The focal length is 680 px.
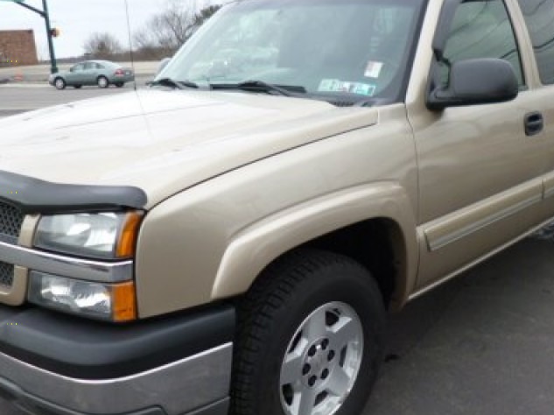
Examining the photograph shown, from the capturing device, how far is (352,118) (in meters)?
2.68

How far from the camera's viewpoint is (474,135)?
3.22m

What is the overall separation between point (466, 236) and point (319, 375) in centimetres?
111

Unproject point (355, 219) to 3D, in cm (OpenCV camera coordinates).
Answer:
(30, 4, 256)

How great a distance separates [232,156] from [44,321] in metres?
0.79

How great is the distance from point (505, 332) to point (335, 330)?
5.23ft

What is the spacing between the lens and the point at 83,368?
1947mm

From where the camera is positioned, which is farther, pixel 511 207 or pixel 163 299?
pixel 511 207

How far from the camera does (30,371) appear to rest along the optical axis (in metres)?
2.08

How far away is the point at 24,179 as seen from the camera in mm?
2170

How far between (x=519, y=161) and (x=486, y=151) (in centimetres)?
40

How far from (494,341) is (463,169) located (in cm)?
112

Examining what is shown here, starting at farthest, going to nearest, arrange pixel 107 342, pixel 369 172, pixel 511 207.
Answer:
pixel 511 207 > pixel 369 172 > pixel 107 342

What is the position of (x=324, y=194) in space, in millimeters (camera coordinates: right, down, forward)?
(172, -46, 2469)

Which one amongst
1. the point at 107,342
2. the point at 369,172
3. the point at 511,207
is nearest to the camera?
the point at 107,342

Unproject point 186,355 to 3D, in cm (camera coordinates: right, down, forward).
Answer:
(-27, 45, 206)

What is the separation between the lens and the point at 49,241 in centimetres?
207

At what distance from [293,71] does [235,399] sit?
1.64 metres

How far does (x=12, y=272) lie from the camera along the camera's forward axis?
221 cm

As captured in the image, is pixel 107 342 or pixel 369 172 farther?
pixel 369 172

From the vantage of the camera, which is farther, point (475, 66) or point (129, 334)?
point (475, 66)

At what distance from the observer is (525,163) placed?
366 cm

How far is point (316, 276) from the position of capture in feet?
8.08
